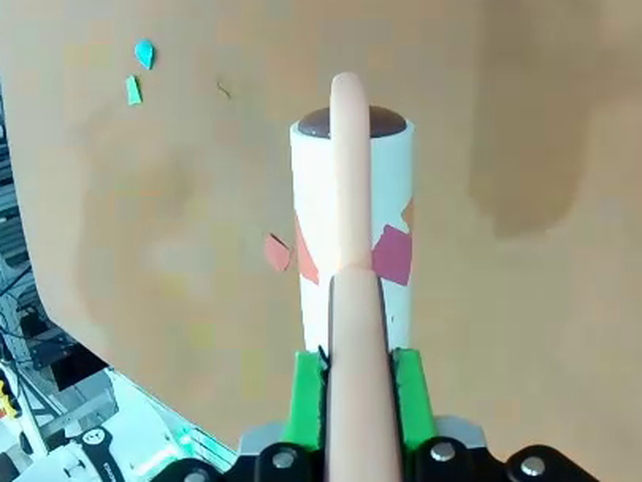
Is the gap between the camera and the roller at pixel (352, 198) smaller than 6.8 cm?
No
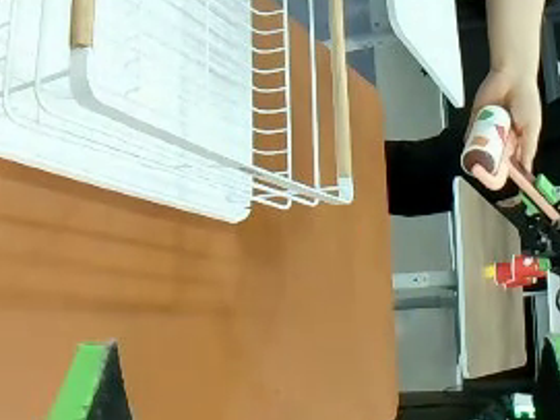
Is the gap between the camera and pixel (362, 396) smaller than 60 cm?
No
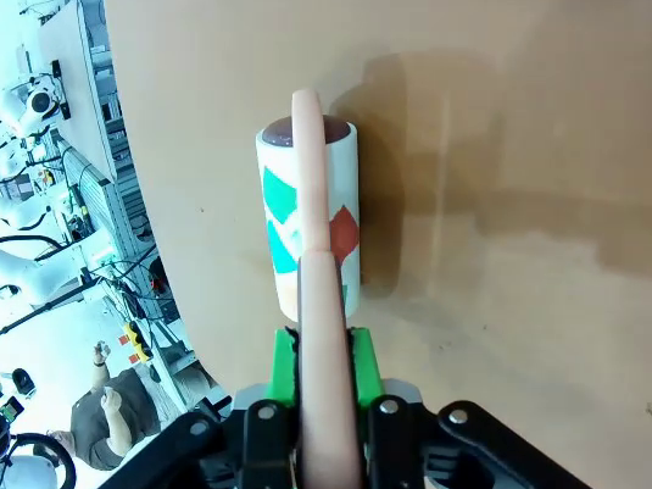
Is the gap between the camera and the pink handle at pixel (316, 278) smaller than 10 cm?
No
